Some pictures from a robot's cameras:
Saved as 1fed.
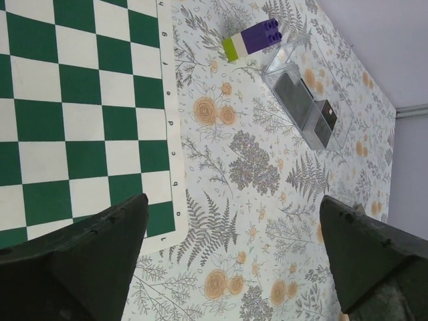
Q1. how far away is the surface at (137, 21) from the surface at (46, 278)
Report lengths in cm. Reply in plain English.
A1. Straight line: 32.8 cm.

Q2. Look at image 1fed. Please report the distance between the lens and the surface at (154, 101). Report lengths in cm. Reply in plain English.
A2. 34.7 cm, roughly.

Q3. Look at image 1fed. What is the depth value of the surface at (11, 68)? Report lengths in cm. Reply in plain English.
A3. It's roughly 26.0 cm from the lens.

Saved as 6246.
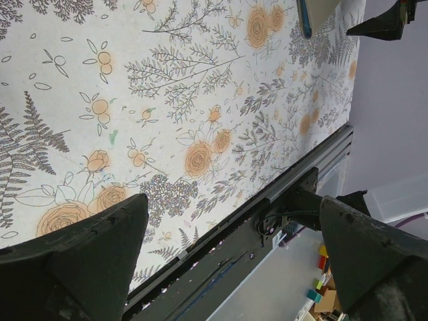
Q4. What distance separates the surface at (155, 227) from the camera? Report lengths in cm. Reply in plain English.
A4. Somewhere near 31.0 cm.

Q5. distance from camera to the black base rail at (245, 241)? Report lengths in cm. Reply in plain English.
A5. The depth is 45.8 cm.

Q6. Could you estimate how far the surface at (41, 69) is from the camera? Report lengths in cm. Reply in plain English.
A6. 19.6 cm, roughly.

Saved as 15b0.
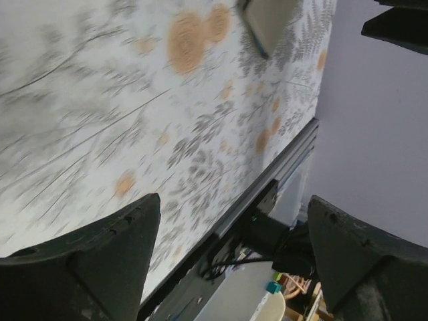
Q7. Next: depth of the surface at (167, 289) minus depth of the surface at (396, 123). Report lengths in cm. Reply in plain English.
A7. Looks like -18.6 cm.

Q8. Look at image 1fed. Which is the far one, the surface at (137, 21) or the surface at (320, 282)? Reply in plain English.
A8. The surface at (320, 282), I'd say.

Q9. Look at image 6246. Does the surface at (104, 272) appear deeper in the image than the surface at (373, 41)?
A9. Nope

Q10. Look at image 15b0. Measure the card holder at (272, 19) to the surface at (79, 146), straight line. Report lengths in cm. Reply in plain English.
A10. ~22.8 cm

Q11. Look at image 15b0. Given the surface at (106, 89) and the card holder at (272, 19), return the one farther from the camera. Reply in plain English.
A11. My answer is the card holder at (272, 19).

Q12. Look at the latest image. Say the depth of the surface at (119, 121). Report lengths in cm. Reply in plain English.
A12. 20.1 cm or so.

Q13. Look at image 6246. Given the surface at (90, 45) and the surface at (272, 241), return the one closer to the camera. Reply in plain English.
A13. The surface at (90, 45), it seems.

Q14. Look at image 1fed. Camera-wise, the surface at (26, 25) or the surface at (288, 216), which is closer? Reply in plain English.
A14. The surface at (26, 25), by the look of it.

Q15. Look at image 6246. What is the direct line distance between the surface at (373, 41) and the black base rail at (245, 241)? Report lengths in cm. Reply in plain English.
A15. It's about 50.6 cm.

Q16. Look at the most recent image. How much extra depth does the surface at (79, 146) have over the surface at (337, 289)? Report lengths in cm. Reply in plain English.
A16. by 9.3 cm

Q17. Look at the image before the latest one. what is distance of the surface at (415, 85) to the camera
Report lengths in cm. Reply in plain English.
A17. Its depth is about 57.8 cm.

